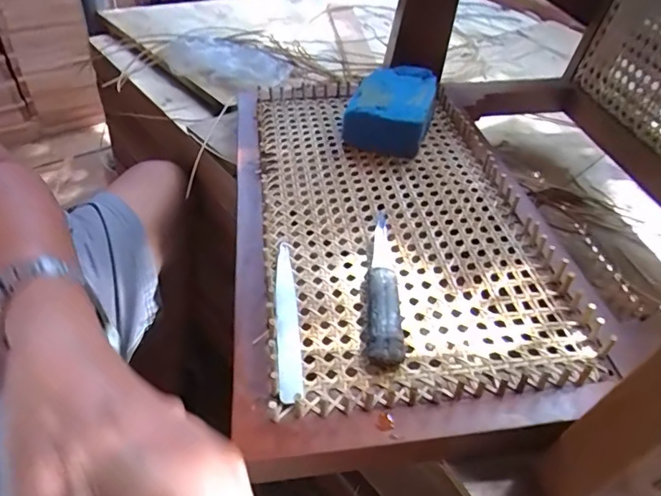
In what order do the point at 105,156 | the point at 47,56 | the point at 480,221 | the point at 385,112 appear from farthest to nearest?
the point at 47,56
the point at 105,156
the point at 385,112
the point at 480,221

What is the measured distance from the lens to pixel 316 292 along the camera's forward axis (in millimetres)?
391

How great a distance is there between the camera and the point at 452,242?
17.29 inches

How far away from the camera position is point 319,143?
0.560m

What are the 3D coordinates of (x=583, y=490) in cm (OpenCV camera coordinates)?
(16.0, 15.4, 30.0)

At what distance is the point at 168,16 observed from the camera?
2.886 feet

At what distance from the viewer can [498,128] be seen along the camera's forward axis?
2.496 feet

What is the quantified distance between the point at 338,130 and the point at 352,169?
8.7cm

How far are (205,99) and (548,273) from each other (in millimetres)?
541

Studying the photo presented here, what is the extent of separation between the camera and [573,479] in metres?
0.303

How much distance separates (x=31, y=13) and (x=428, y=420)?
5.823 feet

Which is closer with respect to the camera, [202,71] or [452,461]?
[452,461]

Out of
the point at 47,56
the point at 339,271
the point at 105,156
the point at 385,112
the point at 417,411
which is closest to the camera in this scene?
the point at 417,411

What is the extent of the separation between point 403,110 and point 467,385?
0.313 metres

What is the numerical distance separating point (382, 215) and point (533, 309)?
0.526ft

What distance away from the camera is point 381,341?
1.104ft

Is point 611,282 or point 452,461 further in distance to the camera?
point 611,282

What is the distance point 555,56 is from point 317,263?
97.5cm

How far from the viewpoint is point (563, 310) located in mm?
379

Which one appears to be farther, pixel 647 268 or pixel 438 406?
pixel 647 268

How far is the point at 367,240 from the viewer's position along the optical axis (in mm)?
433

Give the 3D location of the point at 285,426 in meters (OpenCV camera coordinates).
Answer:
(-0.029, 0.117, 0.310)

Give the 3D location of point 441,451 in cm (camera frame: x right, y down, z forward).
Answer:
(7.6, 13.8, 32.3)
